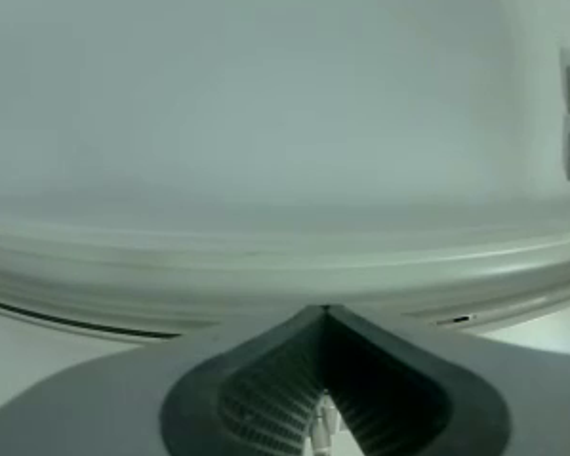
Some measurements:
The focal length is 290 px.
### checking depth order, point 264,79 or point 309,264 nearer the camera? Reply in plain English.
For point 264,79 versus point 309,264, closer to the camera is point 264,79.

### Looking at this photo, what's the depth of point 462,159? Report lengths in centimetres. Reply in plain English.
The distance between the lens and point 462,159 is 30.9 cm.

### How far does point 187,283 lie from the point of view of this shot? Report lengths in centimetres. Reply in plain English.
The picture puts point 187,283 at a depth of 32.7 cm.

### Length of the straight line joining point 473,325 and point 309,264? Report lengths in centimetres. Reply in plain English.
The distance separating point 473,325 and point 309,264 is roughly 25.6 cm.

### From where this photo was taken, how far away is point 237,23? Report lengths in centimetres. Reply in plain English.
The z-distance from the camera to point 237,23 is 26.6 cm.

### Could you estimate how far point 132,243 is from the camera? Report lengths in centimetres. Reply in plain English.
The range from the camera to point 132,243 is 31.9 cm.

